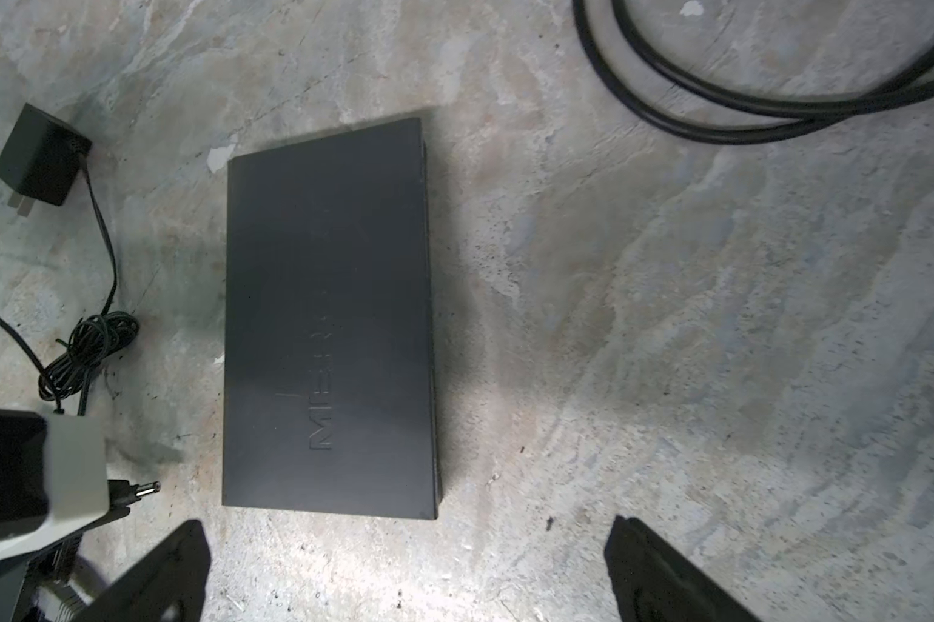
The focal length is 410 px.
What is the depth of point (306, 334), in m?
0.188
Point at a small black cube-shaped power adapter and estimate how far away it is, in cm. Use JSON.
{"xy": [37, 166], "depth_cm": 26.2}
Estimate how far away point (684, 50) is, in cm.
17.5
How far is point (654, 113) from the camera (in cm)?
17.3
